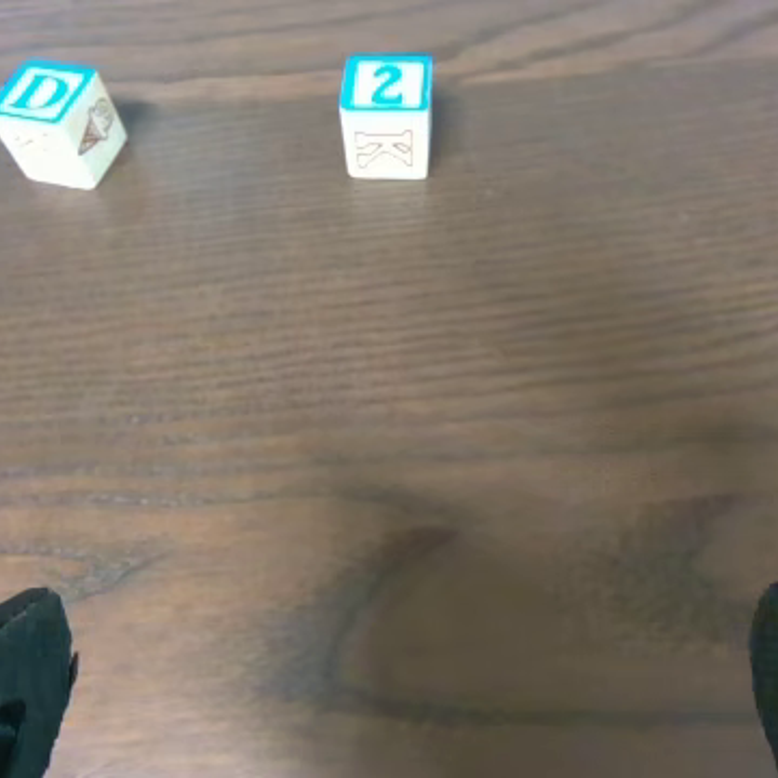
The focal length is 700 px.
How far must you still advance to be level with the white cube @ x=52, y=115 (centimetres)? Just the number.
=> 18.1
Looking at the gripper, is the white cube @ x=52, y=115 off to its left or its right?
=> left
Vertical misalignment, gripper frame, to the white cube @ x=52, y=115: how much and which way (centimetres)?
=> up: 5.6
